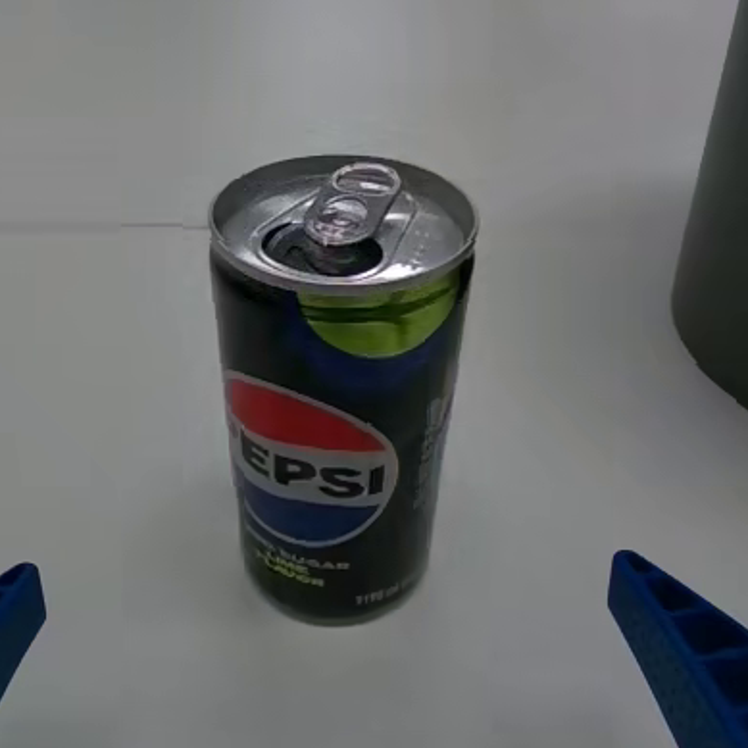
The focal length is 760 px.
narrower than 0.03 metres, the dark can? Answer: No.
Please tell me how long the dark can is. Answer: Approximately 0.114 metres.
